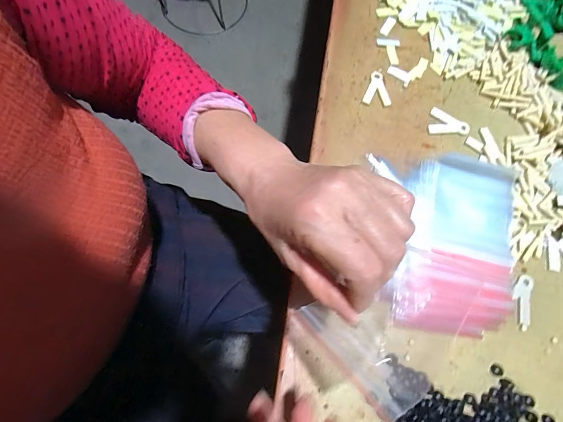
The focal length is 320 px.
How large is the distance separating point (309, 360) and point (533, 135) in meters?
0.34

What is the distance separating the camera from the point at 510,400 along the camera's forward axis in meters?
0.27

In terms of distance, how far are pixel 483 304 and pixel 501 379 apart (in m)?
0.06

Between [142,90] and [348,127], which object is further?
[348,127]

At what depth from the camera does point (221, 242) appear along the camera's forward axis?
41.0 centimetres

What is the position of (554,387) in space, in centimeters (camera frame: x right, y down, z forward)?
(23.7, 15.3, 28.1)

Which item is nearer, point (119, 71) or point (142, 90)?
point (119, 71)

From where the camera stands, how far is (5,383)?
0.819 ft

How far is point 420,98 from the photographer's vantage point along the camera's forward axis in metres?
0.37

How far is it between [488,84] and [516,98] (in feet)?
0.11

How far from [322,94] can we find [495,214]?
0.22m

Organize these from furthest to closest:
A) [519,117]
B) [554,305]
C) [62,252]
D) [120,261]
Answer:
1. [519,117]
2. [554,305]
3. [120,261]
4. [62,252]

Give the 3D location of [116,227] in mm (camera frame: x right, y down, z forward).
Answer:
(-132, 13, 260)

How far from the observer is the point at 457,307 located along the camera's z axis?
0.949 feet

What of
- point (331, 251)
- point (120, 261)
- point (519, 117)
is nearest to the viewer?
point (331, 251)

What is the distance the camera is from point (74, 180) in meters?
0.23

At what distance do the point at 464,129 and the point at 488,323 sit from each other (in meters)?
0.20

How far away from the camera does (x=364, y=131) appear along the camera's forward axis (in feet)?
1.16

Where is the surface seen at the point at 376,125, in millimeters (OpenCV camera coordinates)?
(104, -94, 356)

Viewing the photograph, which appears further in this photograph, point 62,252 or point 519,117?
point 519,117

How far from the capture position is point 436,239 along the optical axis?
0.31 meters

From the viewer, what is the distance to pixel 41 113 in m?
0.20

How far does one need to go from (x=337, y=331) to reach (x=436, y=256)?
4.57 inches
